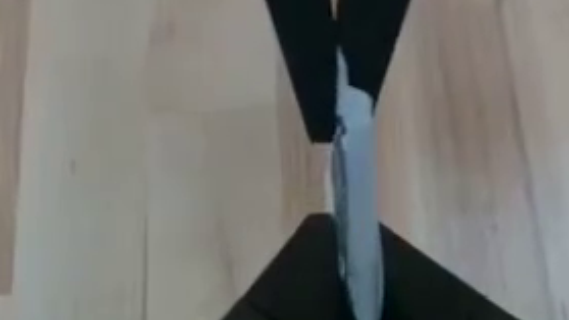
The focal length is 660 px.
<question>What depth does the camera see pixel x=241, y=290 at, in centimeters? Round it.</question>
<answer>20 centimeters</answer>
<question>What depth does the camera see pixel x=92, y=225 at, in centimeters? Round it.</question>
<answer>21 centimeters</answer>
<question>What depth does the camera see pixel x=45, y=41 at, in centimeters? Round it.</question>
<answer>23 centimeters</answer>
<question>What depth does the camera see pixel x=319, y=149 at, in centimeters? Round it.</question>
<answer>21 centimeters</answer>
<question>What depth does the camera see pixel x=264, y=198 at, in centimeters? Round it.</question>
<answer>21 centimeters</answer>
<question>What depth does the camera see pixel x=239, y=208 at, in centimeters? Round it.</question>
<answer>21 centimeters</answer>
